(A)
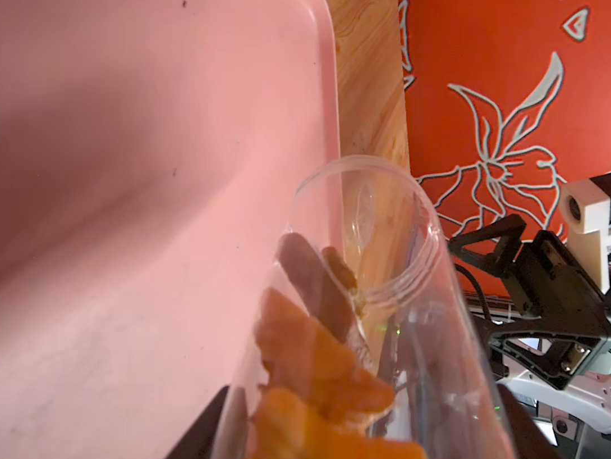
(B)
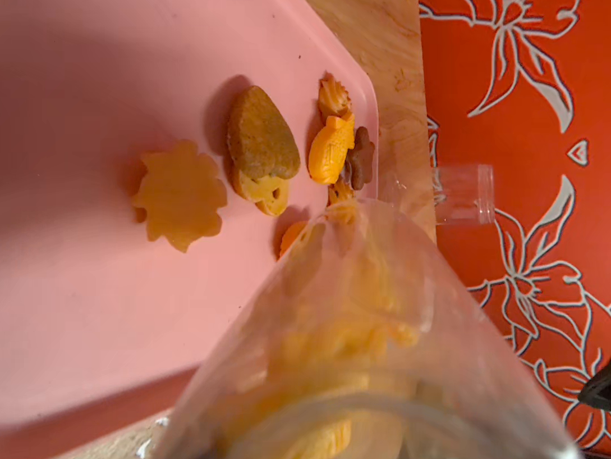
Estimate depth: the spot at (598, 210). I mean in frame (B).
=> The spot at (598, 210) sits about 60.6 centimeters away.
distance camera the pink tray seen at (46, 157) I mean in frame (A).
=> The camera is 11.2 centimeters from the pink tray seen at (46, 157).
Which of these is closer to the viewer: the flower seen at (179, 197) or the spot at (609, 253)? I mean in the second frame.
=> The flower seen at (179, 197) is in front.
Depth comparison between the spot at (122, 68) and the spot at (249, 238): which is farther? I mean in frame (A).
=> The spot at (249, 238) is deeper.
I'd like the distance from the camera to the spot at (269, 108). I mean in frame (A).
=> The spot at (269, 108) sits about 20.9 centimeters away.
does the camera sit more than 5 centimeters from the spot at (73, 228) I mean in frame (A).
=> Yes
